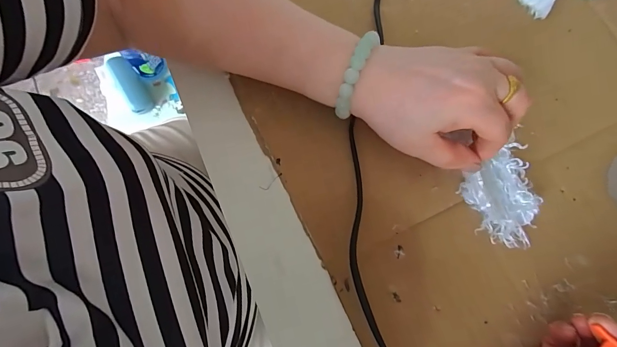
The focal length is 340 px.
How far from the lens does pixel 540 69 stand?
0.299m

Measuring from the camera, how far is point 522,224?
0.257m

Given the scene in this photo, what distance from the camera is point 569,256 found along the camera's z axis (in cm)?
25.7

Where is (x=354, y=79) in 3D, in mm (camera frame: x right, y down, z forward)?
(30, -61, 218)

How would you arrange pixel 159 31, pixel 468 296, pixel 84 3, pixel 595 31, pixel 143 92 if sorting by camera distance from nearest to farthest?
pixel 84 3 < pixel 159 31 < pixel 468 296 < pixel 595 31 < pixel 143 92

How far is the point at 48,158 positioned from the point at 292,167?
0.151 meters

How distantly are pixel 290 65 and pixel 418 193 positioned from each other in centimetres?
13.6

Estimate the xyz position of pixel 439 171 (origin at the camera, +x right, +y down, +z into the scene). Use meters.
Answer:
(0.103, -0.001, 0.265)

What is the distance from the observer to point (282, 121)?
0.873ft

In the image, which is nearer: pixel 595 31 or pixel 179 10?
pixel 179 10

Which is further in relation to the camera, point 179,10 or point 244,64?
point 244,64

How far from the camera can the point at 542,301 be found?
0.247 metres

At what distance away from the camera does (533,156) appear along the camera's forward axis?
277mm

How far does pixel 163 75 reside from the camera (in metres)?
0.828

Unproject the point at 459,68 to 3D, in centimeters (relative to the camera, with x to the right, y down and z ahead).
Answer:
(9.6, -6.7, 21.6)

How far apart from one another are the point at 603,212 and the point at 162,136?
0.483m

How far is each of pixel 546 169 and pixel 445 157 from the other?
107 millimetres

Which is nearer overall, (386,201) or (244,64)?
(244,64)

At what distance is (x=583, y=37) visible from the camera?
0.309 m

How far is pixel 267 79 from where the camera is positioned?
9.59 inches

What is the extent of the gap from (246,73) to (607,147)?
301mm

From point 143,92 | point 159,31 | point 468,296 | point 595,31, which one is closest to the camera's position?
point 159,31

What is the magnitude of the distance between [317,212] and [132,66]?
2.340 feet
